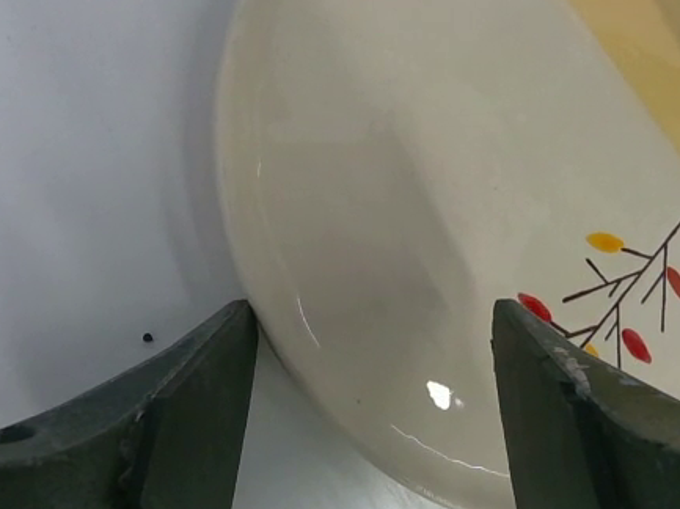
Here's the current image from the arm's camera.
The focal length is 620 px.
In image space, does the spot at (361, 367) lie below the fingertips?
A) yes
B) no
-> A
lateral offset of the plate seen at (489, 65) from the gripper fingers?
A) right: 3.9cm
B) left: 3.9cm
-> A
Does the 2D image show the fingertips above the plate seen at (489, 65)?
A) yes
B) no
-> B
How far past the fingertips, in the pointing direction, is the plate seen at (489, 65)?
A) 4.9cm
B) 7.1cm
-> B
